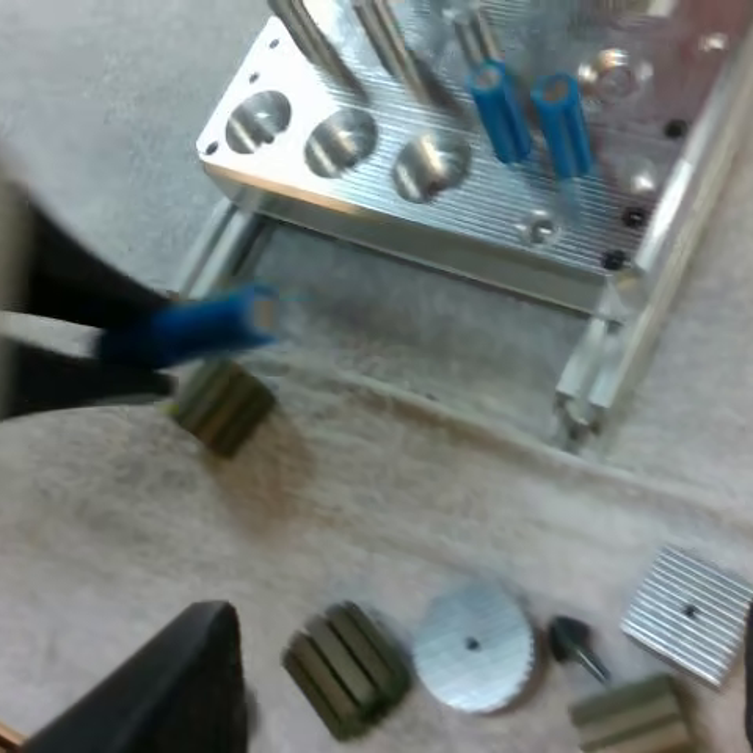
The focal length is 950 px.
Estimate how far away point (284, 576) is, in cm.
45.3
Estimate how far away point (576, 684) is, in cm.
39.3
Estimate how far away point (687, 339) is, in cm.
43.9
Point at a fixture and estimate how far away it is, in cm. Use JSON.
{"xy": [446, 187], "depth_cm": 44.4}
